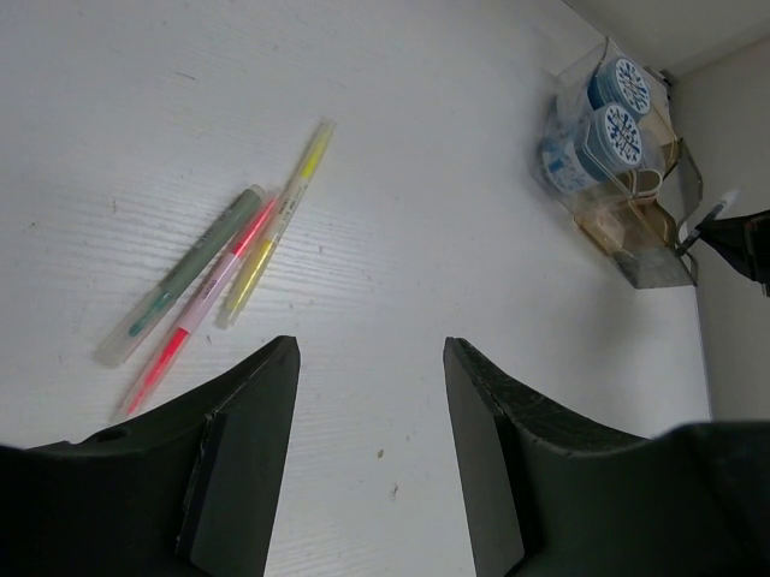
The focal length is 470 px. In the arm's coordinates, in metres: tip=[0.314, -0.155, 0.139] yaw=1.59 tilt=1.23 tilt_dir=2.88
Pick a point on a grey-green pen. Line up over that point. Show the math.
Grey-green pen: at (137, 325)
Going straight down, the gripper lands at: (228, 373)
Offset right in the picture ≈ -0.048 m
Offset up in the picture ≈ 0.021 m
Picture right, in the arm's axes = (cos(yaw), sin(yaw)) = (cos(1.59), sin(1.59)) = (-0.019, 1.000)
Picture up, in the arm's axes = (-sin(yaw), cos(yaw)) = (-1.000, -0.019)
Move = offset right * picture right + offset up * picture up = -0.048 * (-0.019, 1.000) + 0.021 * (-1.000, -0.019) = (-0.020, -0.048) m
Target = tip + move = (0.314, -0.155) + (-0.020, -0.048) = (0.294, -0.203) m
Length of the move = sqrt((-0.020)^2 + (-0.048)^2) = 0.052 m
Already lined up (within 0.02 m)? 0.052 >= 0.02, so no
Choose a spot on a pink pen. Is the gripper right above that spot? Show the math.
Pink pen: at (225, 267)
Going straight down, the gripper lands at: (228, 373)
Offset right in the picture ≈ -0.008 m
Offset up in the picture ≈ 0.057 m
Picture right, in the arm's axes = (cos(yaw), sin(yaw)) = (cos(1.59), sin(1.59)) = (-0.019, 1.000)
Picture up, in the arm's axes = (-sin(yaw), cos(yaw)) = (-1.000, -0.019)
Move = offset right * picture right + offset up * picture up = -0.008 * (-0.019, 1.000) + 0.057 * (-1.000, -0.019) = (-0.057, -0.009) m
Target = tip + move = (0.314, -0.155) + (-0.057, -0.009) = (0.257, -0.164) m
Length of the move = sqrt((-0.057)^2 + (-0.009)^2) = 0.058 m
Lined up (within 0.02 m)? 0.058 >= 0.02, so no
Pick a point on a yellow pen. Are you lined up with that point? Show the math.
Yellow pen: at (258, 261)
Going straight down, the gripper lands at: (228, 373)
Offset right in the picture ≈ 0.010 m
Offset up in the picture ≈ 0.064 m
Picture right, in the arm's axes = (cos(yaw), sin(yaw)) = (cos(1.59), sin(1.59)) = (-0.019, 1.000)
Picture up, in the arm's axes = (-sin(yaw), cos(yaw)) = (-1.000, -0.019)
Move = offset right * picture right + offset up * picture up = 0.010 * (-0.019, 1.000) + 0.064 * (-1.000, -0.019) = (-0.064, 0.009) m
Target = tip + move = (0.314, -0.155) + (-0.064, 0.009) = (0.250, -0.146) m
Length of the move = sqrt((-0.064)^2 + 0.009^2) = 0.065 m
Lined up (within 0.02 m)? 0.065 >= 0.02, so no
